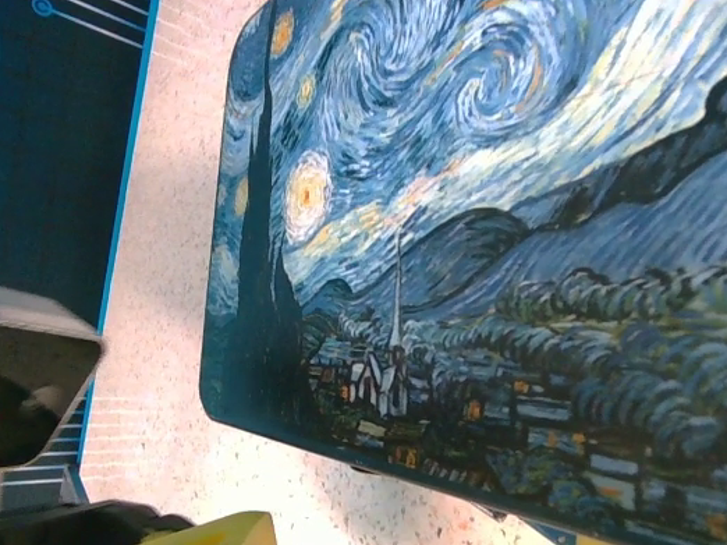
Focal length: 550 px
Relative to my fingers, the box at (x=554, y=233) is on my right.
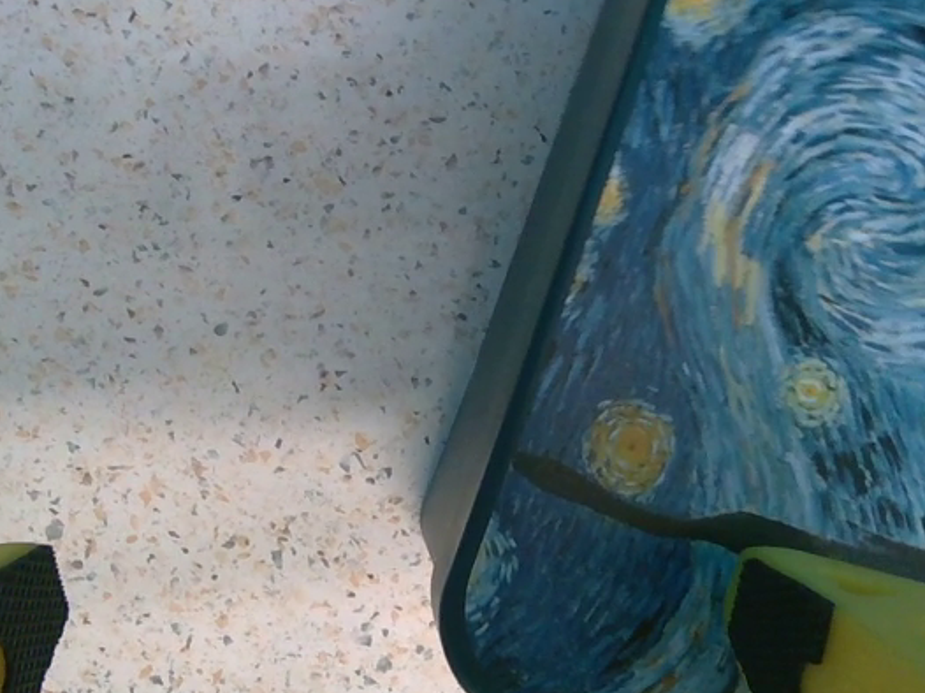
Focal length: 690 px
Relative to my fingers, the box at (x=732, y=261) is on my right.
